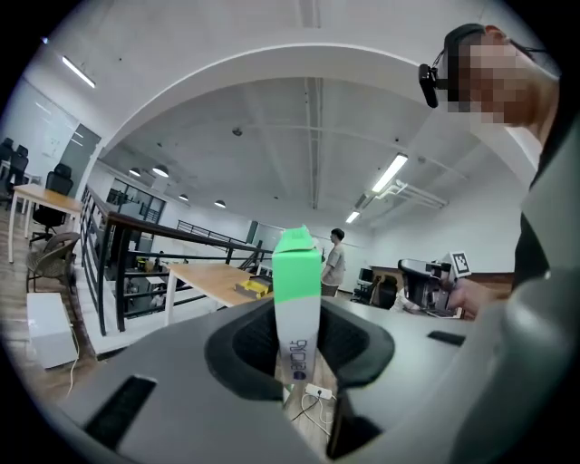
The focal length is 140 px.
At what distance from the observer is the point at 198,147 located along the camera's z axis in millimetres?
3506

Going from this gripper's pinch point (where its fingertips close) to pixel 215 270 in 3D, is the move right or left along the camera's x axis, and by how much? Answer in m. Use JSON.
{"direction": "left", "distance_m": 0.792}

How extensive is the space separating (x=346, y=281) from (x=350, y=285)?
23.2 centimetres

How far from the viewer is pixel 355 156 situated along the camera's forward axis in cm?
263.7

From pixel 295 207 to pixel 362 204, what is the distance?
3.611 m

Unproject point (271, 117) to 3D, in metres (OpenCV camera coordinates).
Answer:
(-0.425, -2.302, 2.287)

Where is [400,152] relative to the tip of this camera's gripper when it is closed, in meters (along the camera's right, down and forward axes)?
(1.641, -1.254, 1.497)

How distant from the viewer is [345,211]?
568.2cm

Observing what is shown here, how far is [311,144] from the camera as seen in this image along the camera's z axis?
8.612 ft

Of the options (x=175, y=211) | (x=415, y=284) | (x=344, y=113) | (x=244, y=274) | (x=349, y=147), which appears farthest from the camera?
(x=175, y=211)

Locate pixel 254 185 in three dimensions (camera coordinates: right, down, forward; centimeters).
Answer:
(-165.0, -197.1, 563.1)

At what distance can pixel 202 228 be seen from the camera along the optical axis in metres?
7.013

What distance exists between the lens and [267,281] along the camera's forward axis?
3.938 ft

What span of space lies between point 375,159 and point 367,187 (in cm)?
112.8

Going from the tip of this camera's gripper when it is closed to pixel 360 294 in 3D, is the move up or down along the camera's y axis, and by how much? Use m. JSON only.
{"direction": "down", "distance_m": 2.155}

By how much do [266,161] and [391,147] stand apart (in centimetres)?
326.5

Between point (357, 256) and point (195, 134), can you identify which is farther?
point (357, 256)

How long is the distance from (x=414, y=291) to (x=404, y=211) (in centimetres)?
459.3

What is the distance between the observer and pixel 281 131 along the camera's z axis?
2.615m

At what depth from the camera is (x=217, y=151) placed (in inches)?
145.42

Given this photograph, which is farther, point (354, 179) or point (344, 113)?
point (354, 179)

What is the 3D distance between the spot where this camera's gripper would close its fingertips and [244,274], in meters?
1.518

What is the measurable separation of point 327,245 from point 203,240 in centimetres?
530.0

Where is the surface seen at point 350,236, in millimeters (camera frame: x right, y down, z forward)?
(2607, 277, 5901)

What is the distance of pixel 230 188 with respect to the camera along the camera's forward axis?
20.806 feet

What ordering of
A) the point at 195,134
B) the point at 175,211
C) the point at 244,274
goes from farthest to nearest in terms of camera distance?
the point at 175,211
the point at 195,134
the point at 244,274

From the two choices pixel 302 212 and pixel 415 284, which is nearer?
pixel 415 284
